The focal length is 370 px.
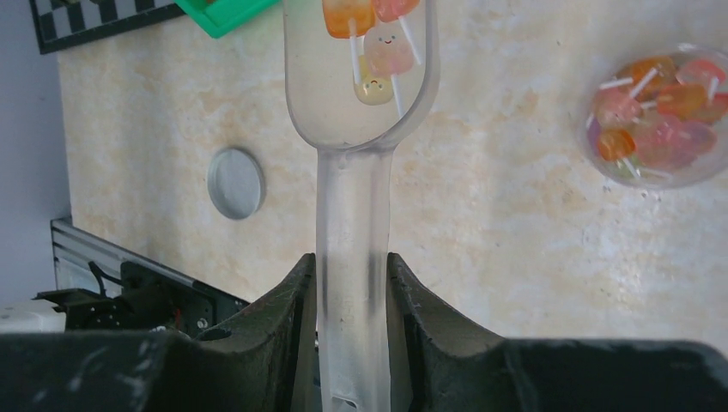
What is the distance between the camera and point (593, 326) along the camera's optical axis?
30.2 cm

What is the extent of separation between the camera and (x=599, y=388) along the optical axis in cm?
3.1

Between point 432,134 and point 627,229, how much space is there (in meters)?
0.171

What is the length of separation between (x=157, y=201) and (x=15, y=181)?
296 mm

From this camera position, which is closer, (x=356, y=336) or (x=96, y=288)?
(x=356, y=336)

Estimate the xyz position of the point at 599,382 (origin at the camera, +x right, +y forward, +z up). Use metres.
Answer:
(0.020, 0.032, -0.015)

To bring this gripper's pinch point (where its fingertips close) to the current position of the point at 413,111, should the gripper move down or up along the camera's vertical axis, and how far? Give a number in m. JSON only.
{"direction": "up", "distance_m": 0.056}

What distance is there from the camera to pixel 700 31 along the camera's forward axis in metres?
0.242

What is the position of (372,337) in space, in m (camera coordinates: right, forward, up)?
(0.003, 0.130, -0.045)

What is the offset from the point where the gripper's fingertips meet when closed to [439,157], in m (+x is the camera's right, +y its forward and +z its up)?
(0.071, 0.185, 0.066)

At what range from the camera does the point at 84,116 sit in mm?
562

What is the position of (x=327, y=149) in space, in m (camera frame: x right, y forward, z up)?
(-0.013, 0.132, 0.021)

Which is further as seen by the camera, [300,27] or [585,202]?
[585,202]

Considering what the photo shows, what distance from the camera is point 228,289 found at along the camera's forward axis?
0.488 meters

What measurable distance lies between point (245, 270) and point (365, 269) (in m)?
0.375

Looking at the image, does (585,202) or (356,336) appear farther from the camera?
(585,202)

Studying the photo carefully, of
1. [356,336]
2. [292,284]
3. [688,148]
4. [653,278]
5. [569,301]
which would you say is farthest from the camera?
[569,301]

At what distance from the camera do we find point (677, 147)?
23.5 centimetres

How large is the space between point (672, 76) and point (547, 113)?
3.21 inches

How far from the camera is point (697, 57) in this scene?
0.215 metres

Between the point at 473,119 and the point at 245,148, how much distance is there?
0.259 metres

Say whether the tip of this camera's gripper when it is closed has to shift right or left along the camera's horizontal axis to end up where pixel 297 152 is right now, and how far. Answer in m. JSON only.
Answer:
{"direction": "left", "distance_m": 0.068}

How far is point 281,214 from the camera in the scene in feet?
1.399

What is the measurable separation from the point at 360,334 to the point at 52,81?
2.486ft

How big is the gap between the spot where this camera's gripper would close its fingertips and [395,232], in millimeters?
220

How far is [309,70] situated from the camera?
0.457ft

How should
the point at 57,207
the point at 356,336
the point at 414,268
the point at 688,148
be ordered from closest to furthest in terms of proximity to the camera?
the point at 356,336, the point at 688,148, the point at 414,268, the point at 57,207
